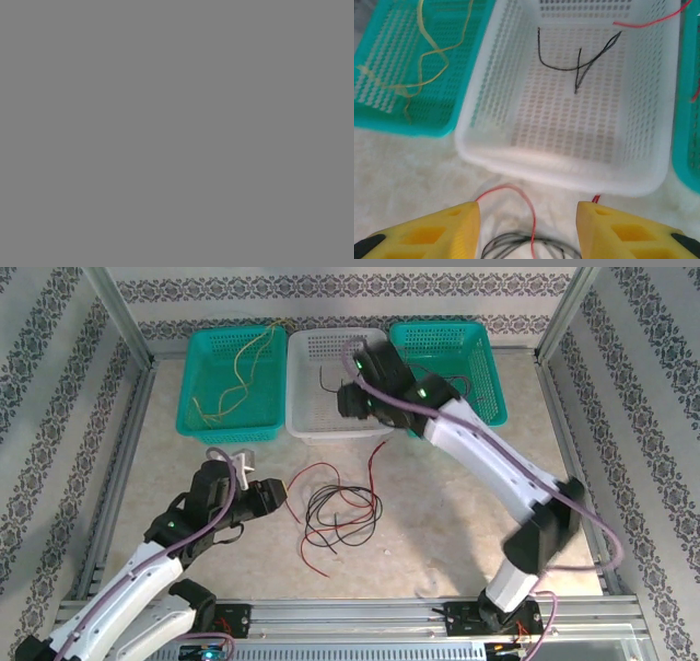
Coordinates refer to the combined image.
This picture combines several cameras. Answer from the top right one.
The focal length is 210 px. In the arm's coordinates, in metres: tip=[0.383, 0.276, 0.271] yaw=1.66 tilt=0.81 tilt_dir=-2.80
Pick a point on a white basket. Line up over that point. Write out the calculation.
White basket: pixel (570, 180)
Going straight down, the gripper lands at: (569, 205)
Gap right in the image ~ 0.011 m
Gap up in the image ~ 0.028 m
Image right, in the arm's axes = (cos(yaw), sin(yaw)) = (cos(1.66), sin(1.66)) = (-0.089, 0.996)
Image up, in the arm's axes = (-sin(yaw), cos(yaw)) = (-0.996, -0.089)
Move = gap right * image right + gap up * image up = 0.011 * (-0.089, 0.996) + 0.028 * (-0.996, -0.089) = (-0.029, 0.008) m
Target = tip + move = (0.383, 0.276) + (-0.029, 0.008) = (0.354, 0.284) m
Distance to move = sqrt((-0.029)**2 + 0.008**2) = 0.030 m
Lined up to begin with (within 0.02 m)? 0.030 >= 0.02, so no
